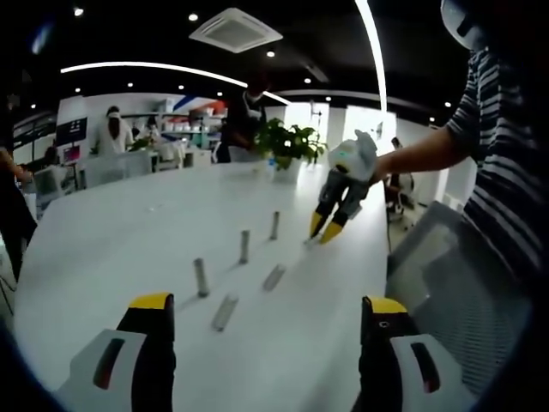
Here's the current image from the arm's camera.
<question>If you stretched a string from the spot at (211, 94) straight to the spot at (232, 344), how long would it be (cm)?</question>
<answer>approx. 577.4 centimeters</answer>
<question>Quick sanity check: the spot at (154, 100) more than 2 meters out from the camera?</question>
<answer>yes</answer>
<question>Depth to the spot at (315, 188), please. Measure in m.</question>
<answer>approx. 0.861 meters</answer>
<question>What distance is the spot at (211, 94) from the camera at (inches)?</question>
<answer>approx. 170.6 inches</answer>
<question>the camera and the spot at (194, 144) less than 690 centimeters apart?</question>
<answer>yes</answer>
